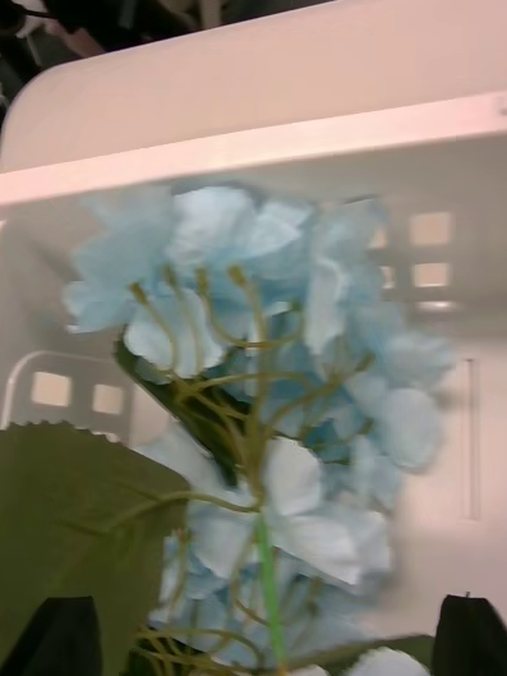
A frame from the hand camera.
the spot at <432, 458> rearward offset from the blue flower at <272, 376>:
4.2 centimetres
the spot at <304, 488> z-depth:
18.7 centimetres
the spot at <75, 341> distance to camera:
26.3 centimetres
